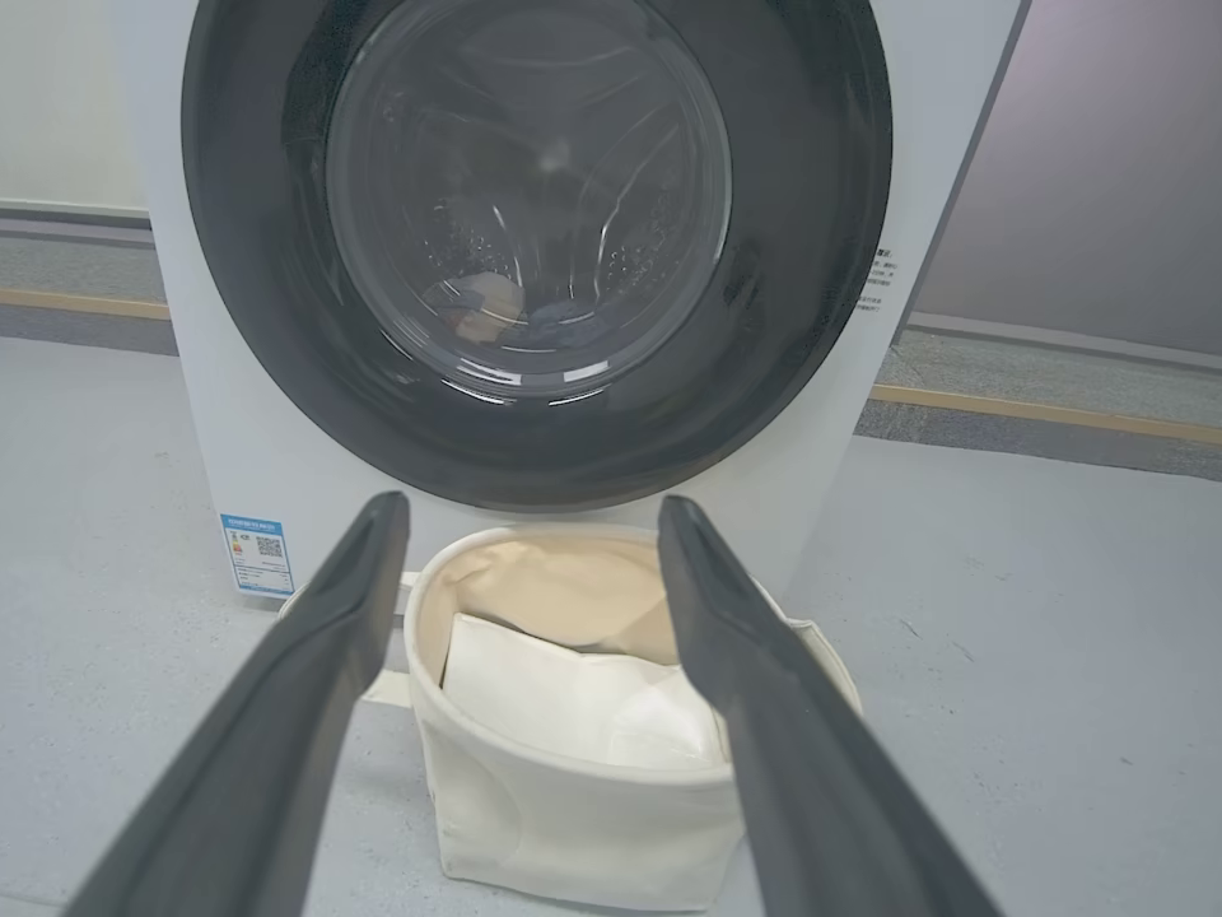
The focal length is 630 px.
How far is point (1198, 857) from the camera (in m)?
0.560
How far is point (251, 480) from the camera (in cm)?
62.0
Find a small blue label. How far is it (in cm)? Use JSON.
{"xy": [253, 536], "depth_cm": 66.6}
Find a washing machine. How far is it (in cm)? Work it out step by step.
Location: (547, 220)
Opposite edges: (168, 298), (908, 298)
Size in pixels = 908 - 168 = 740 px
Physical size ~ 58.9 cm
Distance from the camera = focal length * physical size / size in pixels = 630 * 58.9 / 740 = 50.1 cm
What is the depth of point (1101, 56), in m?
1.085
